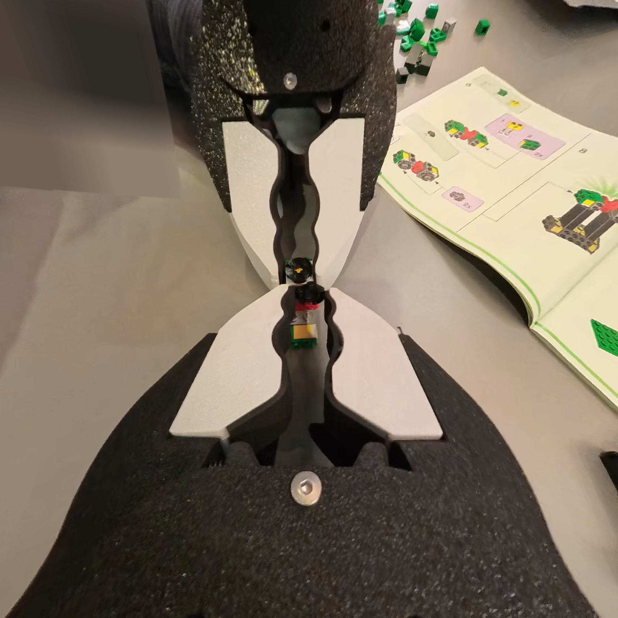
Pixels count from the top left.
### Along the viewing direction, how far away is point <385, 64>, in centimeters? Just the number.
11.1

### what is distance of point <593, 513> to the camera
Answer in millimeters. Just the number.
134

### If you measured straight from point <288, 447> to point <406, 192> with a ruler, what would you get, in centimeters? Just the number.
19.4

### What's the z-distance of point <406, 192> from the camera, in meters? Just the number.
0.199

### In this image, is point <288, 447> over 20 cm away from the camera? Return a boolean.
False

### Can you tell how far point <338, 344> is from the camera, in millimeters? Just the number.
91

